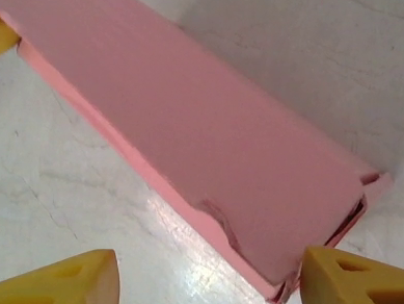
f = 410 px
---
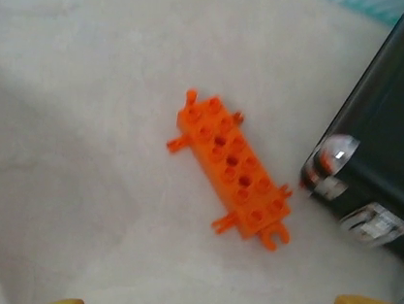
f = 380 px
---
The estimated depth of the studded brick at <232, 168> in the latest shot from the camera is 244 millimetres.
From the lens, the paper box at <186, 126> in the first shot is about 128 millimetres away.
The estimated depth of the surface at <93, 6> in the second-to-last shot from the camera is 154 millimetres.
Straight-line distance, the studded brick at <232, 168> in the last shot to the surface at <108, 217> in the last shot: 85 millimetres.
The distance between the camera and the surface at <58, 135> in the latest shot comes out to 263 millimetres.
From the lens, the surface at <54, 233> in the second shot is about 234 millimetres away.
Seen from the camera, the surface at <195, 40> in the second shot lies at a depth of 313 millimetres.
